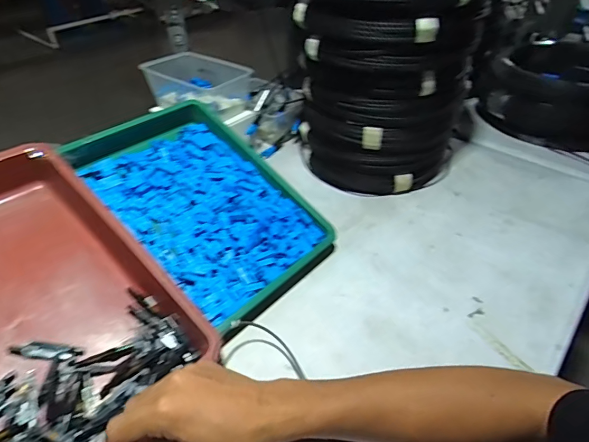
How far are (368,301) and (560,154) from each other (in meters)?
0.561

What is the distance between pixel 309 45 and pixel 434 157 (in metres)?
0.306

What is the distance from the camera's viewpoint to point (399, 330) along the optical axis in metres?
0.493

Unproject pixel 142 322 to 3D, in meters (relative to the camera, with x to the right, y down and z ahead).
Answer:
(-0.168, 0.112, 0.474)

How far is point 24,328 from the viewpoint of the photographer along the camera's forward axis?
452mm

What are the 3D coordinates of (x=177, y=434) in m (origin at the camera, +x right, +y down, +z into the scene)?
(-0.083, 0.152, 0.304)

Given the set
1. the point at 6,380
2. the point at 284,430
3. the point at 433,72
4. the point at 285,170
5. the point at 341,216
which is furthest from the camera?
the point at 285,170

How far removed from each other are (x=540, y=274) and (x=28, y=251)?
25.50 inches

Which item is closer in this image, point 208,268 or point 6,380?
point 6,380

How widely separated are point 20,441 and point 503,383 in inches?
16.48

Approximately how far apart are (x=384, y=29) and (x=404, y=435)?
18.43 inches

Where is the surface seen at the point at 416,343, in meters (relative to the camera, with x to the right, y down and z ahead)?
(0.141, 0.141, 0.483)

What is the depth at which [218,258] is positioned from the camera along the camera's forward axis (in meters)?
0.540

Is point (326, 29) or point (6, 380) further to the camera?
point (326, 29)

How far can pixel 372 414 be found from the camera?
322mm

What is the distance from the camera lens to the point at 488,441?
0.318 metres

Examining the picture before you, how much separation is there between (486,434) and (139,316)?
362 millimetres

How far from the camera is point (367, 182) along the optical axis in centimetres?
69.6

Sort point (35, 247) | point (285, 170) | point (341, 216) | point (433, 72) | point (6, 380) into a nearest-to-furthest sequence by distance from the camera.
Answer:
point (6, 380) < point (35, 247) < point (433, 72) < point (341, 216) < point (285, 170)

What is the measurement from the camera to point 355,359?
1.540ft

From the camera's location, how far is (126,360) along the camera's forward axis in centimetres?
44.7

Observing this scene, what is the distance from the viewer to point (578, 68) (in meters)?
0.882

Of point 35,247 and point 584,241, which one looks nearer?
point 35,247
